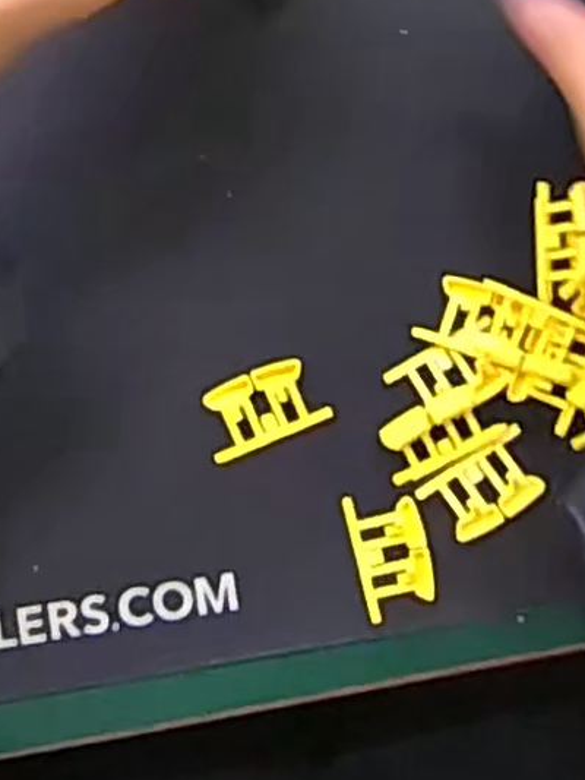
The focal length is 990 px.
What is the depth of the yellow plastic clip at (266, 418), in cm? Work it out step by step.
Opposite edges: (212, 457), (332, 407)
Physical size ≈ 4.6 cm
Apparent size = √((332 - 212)² + (457 - 407)²) = 130 px
Depth = focal length · physical size / apparent size = 990 · 4.6 / 130 = 35.0 cm
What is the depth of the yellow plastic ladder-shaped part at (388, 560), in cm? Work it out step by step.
Opposite edges: (348, 496), (379, 625)
Physical size ≈ 4.8 cm
Apparent size = √((379 - 348)² + (625 - 496)²) = 133 px
Depth = focal length · physical size / apparent size = 990 · 4.8 / 133 = 35.7 cm
